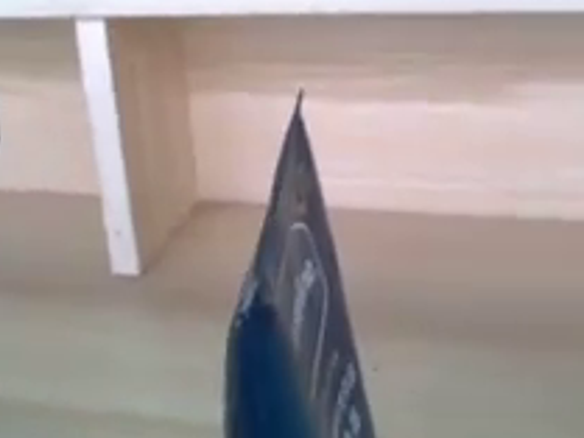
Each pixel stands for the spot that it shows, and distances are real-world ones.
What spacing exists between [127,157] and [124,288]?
3.11 inches

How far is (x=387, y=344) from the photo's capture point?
468 mm

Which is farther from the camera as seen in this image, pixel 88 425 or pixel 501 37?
pixel 501 37

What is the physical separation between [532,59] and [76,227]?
12.28 inches

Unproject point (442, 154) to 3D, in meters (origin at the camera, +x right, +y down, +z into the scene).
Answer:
(0.095, -0.040, 0.582)

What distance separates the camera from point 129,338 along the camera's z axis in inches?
19.15

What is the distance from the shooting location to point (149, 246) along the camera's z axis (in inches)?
21.37

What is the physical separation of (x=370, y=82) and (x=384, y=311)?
0.506 ft

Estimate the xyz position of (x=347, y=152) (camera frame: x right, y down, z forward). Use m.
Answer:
(0.036, -0.043, 0.596)

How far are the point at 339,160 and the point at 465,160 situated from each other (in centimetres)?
8.1

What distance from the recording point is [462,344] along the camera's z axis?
1.519 feet

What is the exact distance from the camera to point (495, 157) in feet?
1.88

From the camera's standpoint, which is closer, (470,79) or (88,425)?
(88,425)

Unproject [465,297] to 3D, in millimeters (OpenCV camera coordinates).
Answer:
(94, 43, 503)

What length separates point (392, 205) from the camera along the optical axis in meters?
0.60

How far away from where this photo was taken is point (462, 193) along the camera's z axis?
59.0cm

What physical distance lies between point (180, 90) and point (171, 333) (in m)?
0.16

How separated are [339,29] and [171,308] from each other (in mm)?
198

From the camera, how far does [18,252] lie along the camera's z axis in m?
0.58

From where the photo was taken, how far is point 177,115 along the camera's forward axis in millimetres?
565
